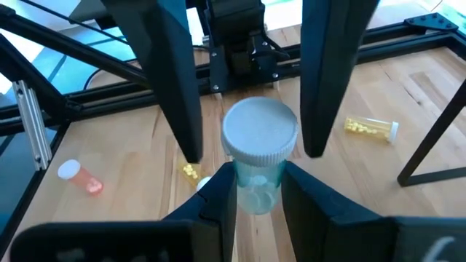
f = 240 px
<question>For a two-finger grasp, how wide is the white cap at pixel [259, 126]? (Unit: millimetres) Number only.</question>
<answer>26</answer>
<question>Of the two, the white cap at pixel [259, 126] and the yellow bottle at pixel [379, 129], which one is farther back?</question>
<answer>yellow bottle</answer>
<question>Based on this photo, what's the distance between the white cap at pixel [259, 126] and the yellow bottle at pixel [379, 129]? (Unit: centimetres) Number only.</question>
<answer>32</answer>
